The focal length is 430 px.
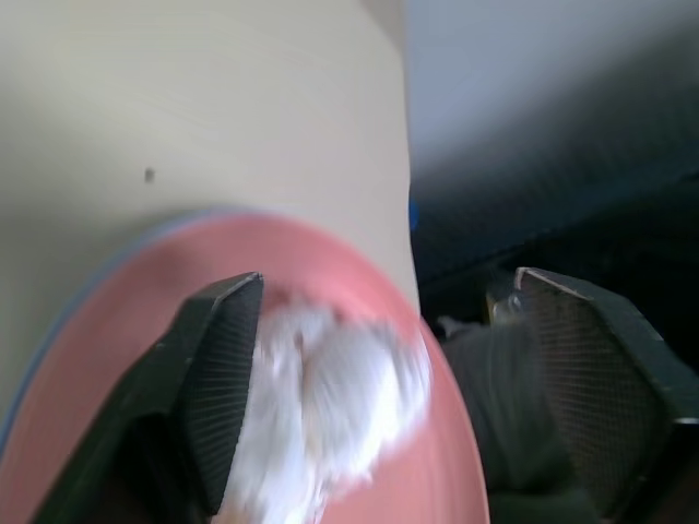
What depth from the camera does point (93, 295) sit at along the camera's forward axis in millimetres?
109

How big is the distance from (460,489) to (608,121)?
0.964 meters

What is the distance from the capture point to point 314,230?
0.190 metres

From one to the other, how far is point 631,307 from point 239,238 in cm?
12.7

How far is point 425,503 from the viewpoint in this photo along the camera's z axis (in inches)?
7.71

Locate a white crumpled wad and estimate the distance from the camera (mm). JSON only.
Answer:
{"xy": [327, 404], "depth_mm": 157}

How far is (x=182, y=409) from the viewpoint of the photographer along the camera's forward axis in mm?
59

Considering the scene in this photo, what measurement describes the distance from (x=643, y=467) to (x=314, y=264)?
0.143 m

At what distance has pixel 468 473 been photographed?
20.6 centimetres

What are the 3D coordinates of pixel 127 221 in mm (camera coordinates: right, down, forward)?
(-77, -14, 153)

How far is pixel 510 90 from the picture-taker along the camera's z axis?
876 mm

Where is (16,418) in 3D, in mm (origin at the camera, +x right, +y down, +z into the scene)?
(-72, 35, 93)

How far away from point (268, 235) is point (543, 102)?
90.4 cm

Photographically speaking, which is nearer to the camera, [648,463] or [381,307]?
[648,463]

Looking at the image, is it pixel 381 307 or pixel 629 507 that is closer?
pixel 629 507

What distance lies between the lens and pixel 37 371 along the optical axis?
0.098m

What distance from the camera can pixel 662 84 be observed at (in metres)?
0.895

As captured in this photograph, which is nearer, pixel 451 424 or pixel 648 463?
pixel 648 463
